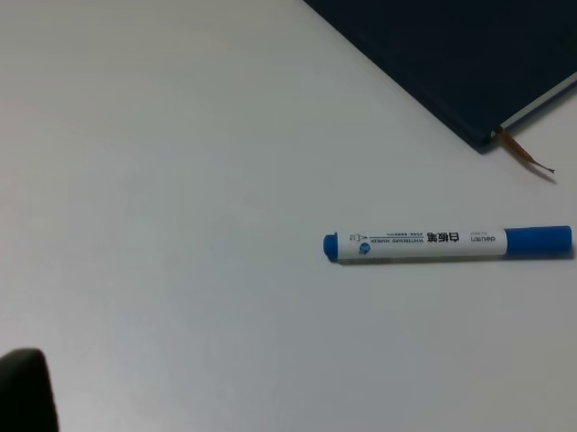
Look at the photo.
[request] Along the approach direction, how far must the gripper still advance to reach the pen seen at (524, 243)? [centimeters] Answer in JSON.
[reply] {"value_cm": 24.8}
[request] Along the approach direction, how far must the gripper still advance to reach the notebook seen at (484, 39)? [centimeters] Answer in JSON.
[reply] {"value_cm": 38.2}
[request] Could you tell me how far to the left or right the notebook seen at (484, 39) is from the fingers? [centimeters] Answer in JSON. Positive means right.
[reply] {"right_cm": 12.4}
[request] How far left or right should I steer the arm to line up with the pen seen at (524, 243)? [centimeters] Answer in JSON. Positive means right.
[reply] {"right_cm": 12.3}
